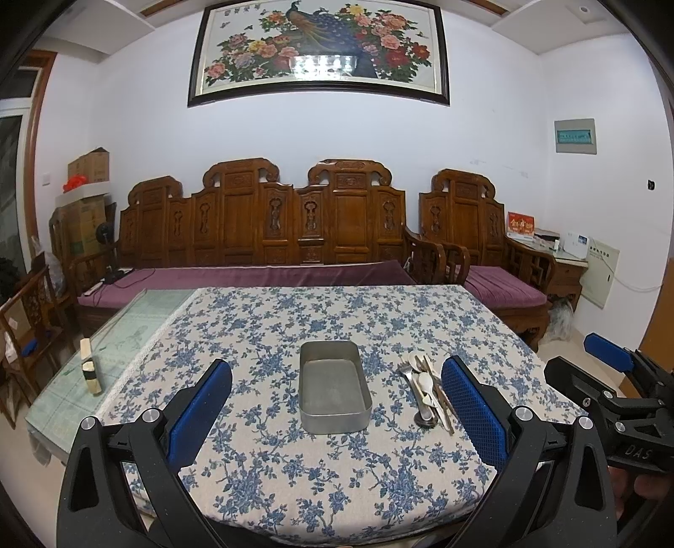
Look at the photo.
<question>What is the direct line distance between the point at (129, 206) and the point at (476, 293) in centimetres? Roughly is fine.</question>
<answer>My estimate is 236 cm.</answer>
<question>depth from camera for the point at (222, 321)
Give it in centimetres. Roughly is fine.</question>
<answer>Maybe 71 cm.</answer>
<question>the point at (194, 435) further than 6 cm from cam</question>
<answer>yes</answer>
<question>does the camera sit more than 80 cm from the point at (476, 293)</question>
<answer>yes</answer>
